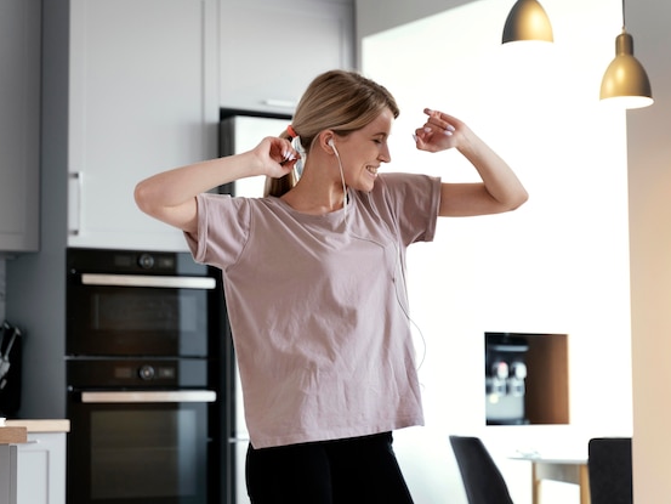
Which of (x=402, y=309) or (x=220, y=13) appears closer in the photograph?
(x=402, y=309)

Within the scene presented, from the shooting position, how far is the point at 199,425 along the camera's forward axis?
14.0 feet

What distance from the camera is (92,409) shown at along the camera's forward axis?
160 inches

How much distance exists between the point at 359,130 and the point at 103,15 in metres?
2.37

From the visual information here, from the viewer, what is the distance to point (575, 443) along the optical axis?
5.24 meters

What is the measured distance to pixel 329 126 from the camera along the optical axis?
2.12 meters

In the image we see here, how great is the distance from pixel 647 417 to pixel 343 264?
0.78 meters

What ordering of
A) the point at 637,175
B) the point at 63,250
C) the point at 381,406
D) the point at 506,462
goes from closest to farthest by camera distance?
the point at 381,406
the point at 637,175
the point at 63,250
the point at 506,462

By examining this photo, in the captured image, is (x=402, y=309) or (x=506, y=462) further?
(x=506, y=462)

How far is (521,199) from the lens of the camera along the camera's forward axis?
2.26 metres

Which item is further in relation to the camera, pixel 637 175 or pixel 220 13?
pixel 220 13

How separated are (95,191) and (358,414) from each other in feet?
7.85

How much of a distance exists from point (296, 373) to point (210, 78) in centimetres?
260

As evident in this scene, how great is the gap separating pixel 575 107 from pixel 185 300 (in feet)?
6.45

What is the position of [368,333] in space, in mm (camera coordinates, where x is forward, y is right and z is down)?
(2011, 55, 137)

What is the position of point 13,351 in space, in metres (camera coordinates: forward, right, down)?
(4.33, -1.16, 0.36)

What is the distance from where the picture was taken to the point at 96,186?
164 inches

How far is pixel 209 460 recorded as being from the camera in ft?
14.1

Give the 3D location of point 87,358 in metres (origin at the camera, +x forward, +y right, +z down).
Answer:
(4.08, -0.84, 0.36)

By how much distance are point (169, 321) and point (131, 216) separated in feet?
1.29

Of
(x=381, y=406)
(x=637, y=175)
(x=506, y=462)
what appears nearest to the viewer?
(x=381, y=406)

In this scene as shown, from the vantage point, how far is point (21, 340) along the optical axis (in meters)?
4.37

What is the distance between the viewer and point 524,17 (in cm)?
310
